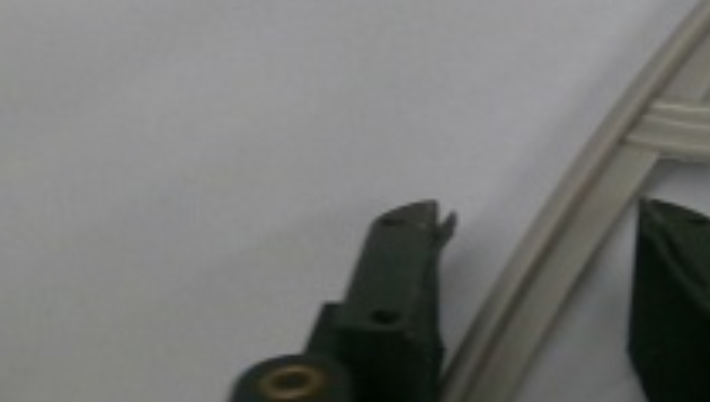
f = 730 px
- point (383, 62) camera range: 12.3 cm.
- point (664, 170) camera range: 10.9 cm.
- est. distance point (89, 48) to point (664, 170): 9.7 cm.
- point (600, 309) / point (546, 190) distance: 2.0 cm.
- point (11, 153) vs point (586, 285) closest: Point (586, 285).
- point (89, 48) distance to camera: 13.2 cm.
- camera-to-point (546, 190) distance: 11.1 cm.
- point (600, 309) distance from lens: 10.3 cm.
